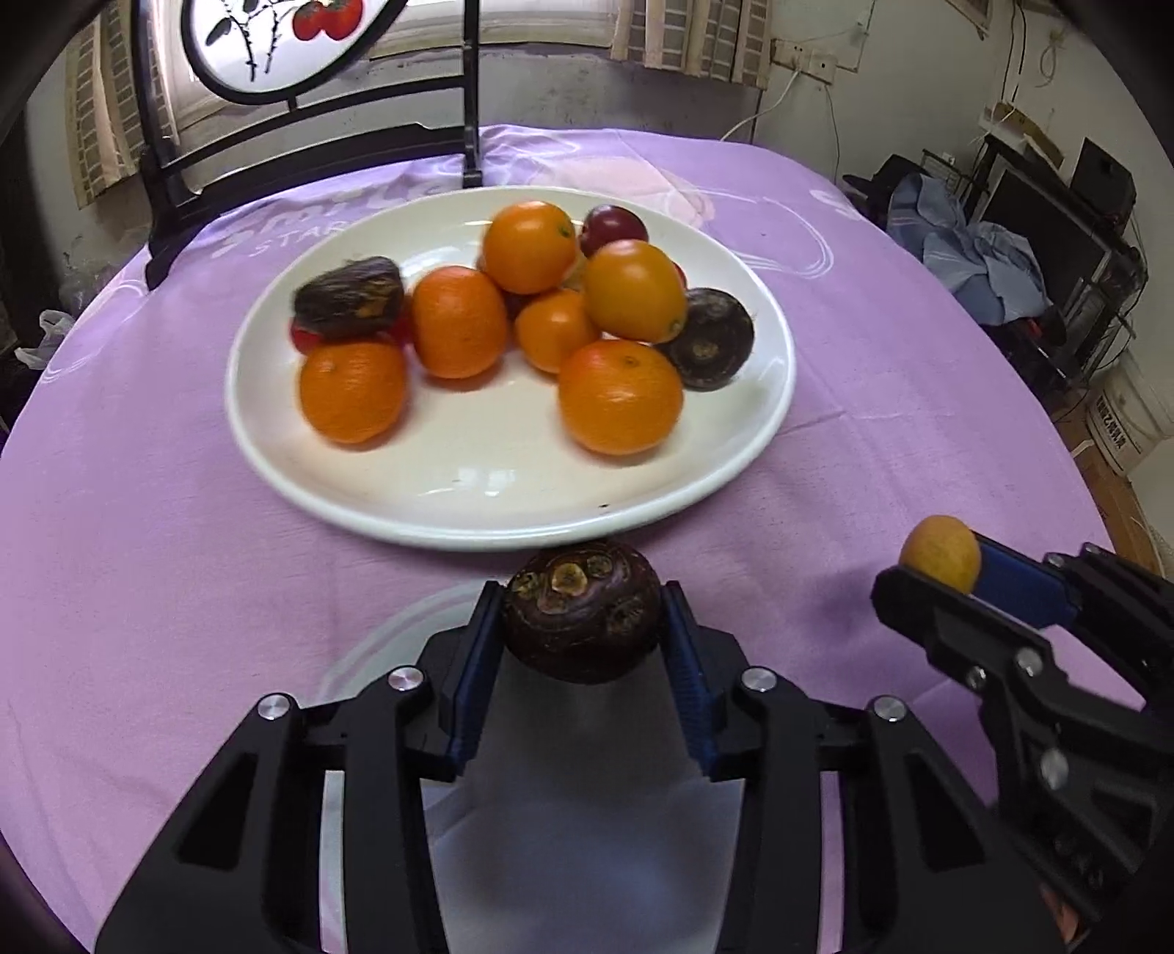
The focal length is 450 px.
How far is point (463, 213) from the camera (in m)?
0.243
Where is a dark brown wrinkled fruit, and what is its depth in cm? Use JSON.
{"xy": [580, 607], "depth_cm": 10.4}
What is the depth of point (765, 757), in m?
0.058
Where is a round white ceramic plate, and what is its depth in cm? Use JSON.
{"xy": [483, 468], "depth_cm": 15.8}
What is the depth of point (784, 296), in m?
0.249
